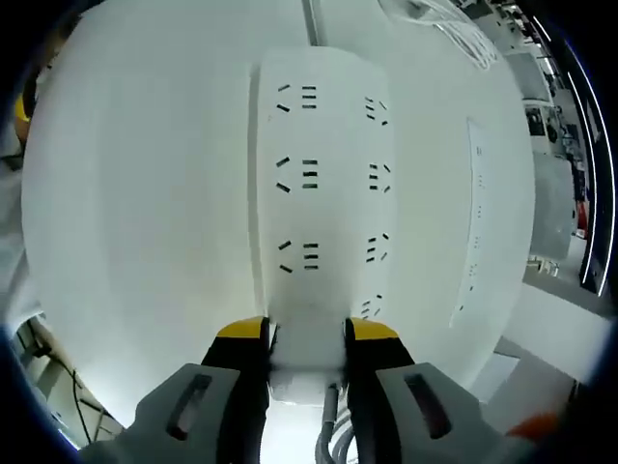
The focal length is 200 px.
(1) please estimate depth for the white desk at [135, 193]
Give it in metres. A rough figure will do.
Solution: Roughly 0.10m.
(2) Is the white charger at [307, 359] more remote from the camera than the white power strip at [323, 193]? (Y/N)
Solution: N
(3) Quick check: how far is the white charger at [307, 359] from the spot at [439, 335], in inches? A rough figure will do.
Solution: Around 10in, point to point.
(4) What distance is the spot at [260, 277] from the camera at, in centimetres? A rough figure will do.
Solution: It's roughly 14cm from the lens.
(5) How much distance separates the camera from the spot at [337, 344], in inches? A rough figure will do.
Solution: It's roughly 3in from the lens.
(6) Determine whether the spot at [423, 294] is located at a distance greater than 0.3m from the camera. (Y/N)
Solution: N
